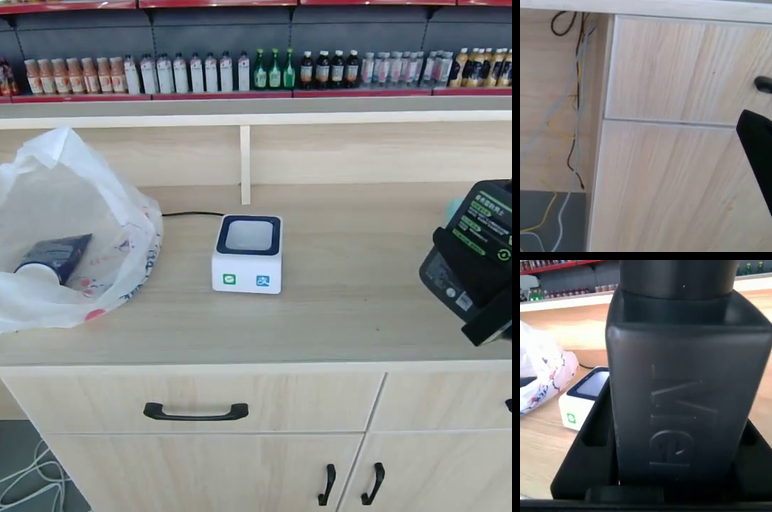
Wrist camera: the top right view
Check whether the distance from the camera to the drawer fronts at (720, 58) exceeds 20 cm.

yep

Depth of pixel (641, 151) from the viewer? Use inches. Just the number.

17.0

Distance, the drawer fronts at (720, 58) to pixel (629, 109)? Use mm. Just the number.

113

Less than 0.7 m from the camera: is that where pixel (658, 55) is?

yep

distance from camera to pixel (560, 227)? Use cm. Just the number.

110.6

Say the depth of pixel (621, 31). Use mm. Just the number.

319

